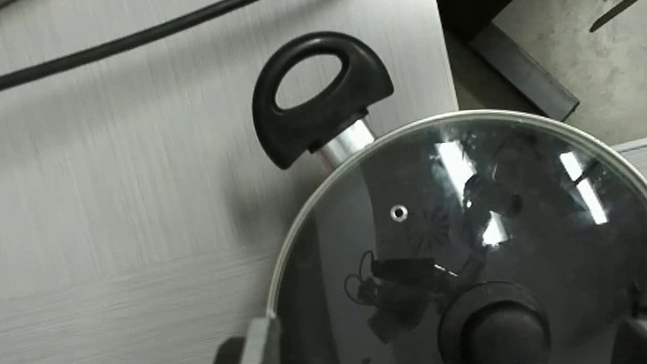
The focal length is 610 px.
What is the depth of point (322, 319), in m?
0.368
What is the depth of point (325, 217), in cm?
35.8
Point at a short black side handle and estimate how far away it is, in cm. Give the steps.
Position in the image: (360, 75)
Opposite edges: (255, 130), (370, 48)
Size in pixels = √((370 - 255)² + (130 - 48)²) = 141 px
True size ≈ 8.1 cm
Depth = focal length · true size / size in pixels = 610 · 8.1 / 141 = 35.0 cm
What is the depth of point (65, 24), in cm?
44.9
